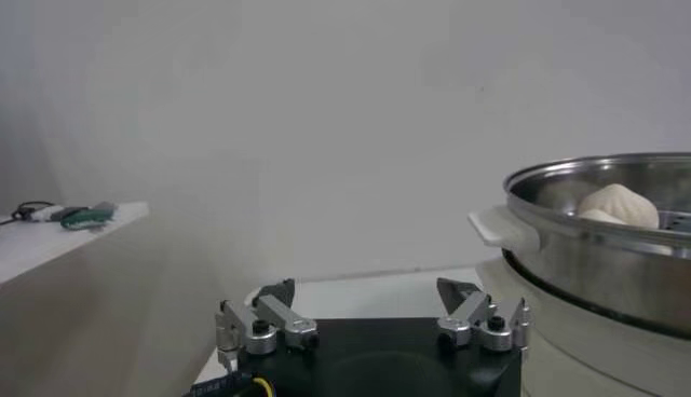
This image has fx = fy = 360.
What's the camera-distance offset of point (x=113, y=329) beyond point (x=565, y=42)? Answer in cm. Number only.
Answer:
18.1
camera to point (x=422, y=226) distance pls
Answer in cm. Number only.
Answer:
66.0
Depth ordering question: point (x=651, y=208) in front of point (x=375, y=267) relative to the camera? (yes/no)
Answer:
yes
